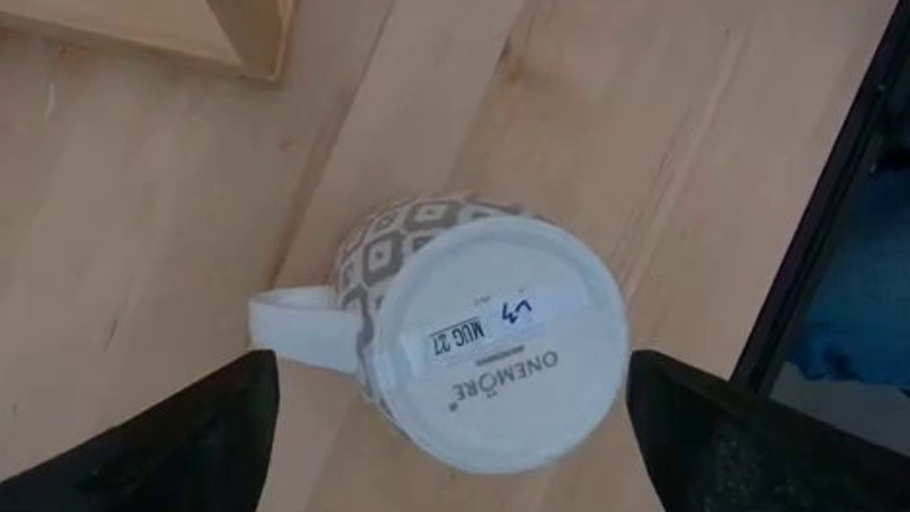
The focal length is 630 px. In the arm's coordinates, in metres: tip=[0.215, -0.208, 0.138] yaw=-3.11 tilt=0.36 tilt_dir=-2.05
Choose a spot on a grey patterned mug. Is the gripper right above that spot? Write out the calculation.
Grey patterned mug: at (487, 337)
Spot straight below the gripper: (416, 346)
Offset right in the image ~ 0.018 m
Offset up in the image ~ 0.001 m
Image right, in the arm's axes = (cos(yaw), sin(yaw)) = (cos(-3.11), sin(-3.11)) = (-1.000, -0.032)
Image up, in the arm's axes = (-sin(yaw), cos(yaw)) = (0.032, -1.000)
Move = offset right * image right + offset up * image up = 0.018 * (-1.000, -0.032) + 0.001 * (0.032, -1.000) = (-0.018, -0.002) m
Goal = tip + move = (0.215, -0.208) + (-0.018, -0.002) = (0.197, -0.210) m
Distance to move = sqrt((-0.018)**2 + (-0.002)**2) = 0.018 m
Lined up (within 0.02 m)? 0.018 < 0.02, so yes
